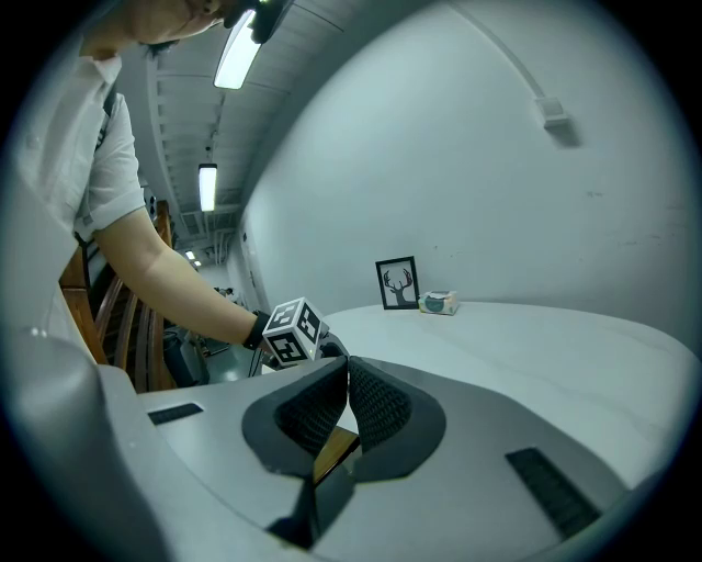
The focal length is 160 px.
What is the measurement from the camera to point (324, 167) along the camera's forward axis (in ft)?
3.011

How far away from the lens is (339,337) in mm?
529

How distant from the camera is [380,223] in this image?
29.49 inches

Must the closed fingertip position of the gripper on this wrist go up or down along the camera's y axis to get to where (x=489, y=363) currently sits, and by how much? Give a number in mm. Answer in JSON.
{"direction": "down", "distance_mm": 117}

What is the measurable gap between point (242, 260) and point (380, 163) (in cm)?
357.6

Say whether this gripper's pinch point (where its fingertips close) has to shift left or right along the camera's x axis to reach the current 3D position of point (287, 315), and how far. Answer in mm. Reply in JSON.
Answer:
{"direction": "left", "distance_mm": 89}

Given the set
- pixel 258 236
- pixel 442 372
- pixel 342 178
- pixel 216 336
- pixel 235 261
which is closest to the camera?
pixel 216 336

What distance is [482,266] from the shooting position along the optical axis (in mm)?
489

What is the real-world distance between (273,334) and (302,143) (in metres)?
1.360

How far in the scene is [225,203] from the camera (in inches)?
95.36

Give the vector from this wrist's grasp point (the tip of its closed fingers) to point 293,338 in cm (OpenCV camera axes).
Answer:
(-7.4, 3.3, 11.3)

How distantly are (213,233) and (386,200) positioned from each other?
13.619 feet

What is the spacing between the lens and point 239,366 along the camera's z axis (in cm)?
175.1

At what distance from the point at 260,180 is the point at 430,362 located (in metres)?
2.320

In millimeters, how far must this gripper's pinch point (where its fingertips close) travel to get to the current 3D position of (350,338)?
428

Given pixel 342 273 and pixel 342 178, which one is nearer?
pixel 342 178

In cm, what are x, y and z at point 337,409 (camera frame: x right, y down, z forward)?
(-0.9, 8.6, 9.1)

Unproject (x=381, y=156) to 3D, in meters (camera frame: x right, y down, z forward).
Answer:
(0.136, -0.544, 0.647)

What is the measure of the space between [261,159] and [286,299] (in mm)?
1699

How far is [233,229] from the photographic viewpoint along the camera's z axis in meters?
3.293

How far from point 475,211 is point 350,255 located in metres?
0.643

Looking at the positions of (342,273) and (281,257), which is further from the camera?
(281,257)

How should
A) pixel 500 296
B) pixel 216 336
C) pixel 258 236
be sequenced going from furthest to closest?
pixel 258 236 → pixel 500 296 → pixel 216 336

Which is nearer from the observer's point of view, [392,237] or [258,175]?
[392,237]

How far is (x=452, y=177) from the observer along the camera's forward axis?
0.482 m

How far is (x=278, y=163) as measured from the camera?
4.350ft

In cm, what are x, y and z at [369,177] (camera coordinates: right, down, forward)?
(8.7, -47.6, 72.1)
